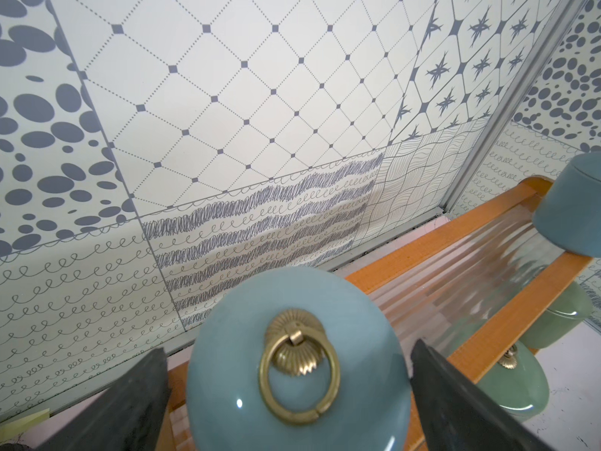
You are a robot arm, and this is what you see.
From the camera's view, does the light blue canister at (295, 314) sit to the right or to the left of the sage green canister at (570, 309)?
Left.

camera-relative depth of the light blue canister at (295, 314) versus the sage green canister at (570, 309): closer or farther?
Closer.

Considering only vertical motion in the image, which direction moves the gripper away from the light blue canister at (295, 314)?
Down.

